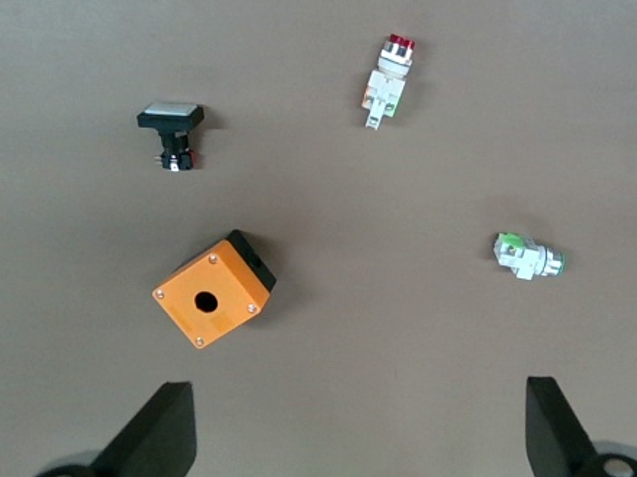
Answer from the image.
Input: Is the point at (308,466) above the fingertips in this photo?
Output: no
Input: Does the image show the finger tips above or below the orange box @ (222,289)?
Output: below
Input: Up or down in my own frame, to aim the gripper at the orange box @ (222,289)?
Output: down
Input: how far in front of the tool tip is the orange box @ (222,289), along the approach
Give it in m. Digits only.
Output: 0.344
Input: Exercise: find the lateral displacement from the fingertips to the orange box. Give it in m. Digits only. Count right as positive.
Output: -0.152
